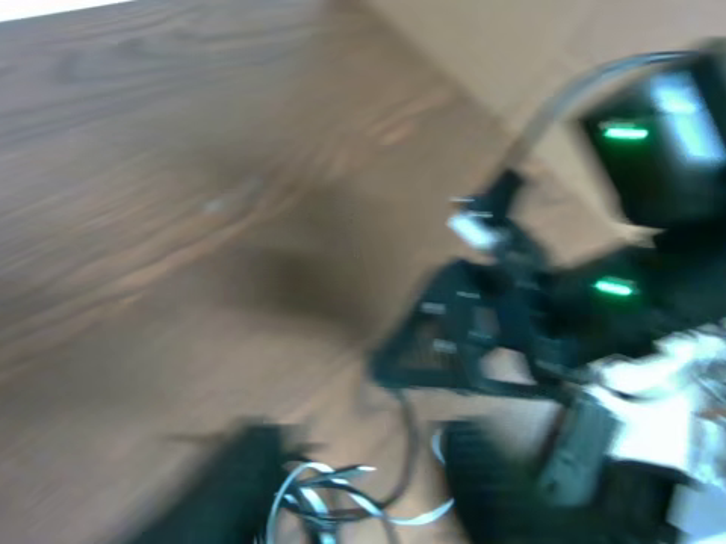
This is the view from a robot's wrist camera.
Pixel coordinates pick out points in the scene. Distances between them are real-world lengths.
distance between the point at (359, 301) and the point at (62, 123): 14 inches
more distant of the point at (248, 136) / the point at (592, 117): The point at (248, 136)
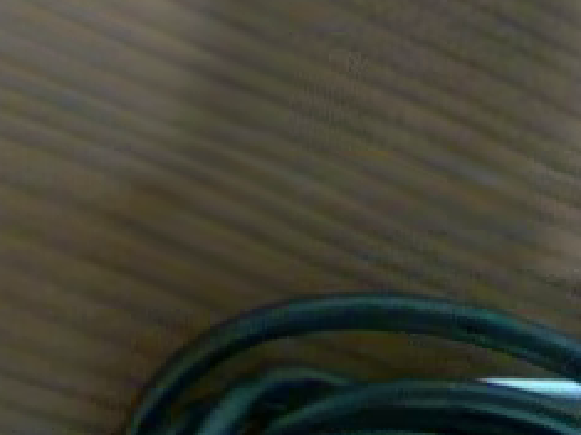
distance between the point at (186, 112) and the point at (461, 413): 2 inches
